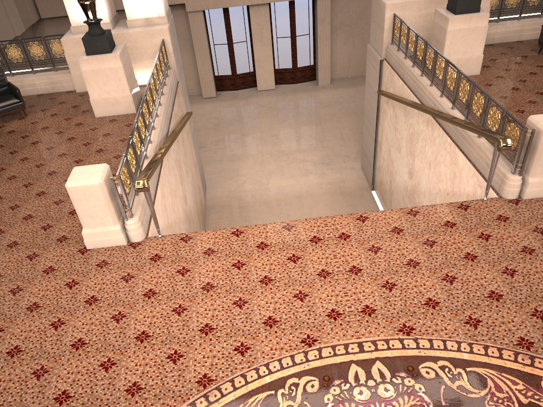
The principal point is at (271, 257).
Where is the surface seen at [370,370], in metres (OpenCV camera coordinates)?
(0.78, 0.89, 3.68)

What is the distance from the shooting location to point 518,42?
9.11 metres

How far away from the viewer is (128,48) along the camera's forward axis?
856 cm

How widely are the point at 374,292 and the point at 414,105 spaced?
12.9 feet

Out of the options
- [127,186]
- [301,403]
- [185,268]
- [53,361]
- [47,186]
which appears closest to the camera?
[301,403]

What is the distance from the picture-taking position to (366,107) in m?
10.5

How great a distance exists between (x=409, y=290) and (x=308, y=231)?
1.31m

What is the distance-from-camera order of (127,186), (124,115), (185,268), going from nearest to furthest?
(185,268)
(127,186)
(124,115)

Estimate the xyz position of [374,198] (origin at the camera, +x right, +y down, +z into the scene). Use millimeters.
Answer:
(2346, -1329, 10681)

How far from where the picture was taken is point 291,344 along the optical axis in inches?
155

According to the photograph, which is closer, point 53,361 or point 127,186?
point 53,361

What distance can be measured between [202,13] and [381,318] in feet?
43.9

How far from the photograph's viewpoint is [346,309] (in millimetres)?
4171

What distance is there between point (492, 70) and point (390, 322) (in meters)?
6.26

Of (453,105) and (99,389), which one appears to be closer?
(99,389)

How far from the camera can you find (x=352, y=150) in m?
12.5

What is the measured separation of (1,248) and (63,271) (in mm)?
1001

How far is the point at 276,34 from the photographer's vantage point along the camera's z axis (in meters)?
15.4

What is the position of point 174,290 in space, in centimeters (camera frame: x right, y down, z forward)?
(-95, 32, 455)

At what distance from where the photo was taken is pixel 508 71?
804 centimetres

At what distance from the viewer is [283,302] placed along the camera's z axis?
169 inches

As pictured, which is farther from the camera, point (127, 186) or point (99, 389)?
point (127, 186)

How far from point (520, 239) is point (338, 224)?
1828 millimetres
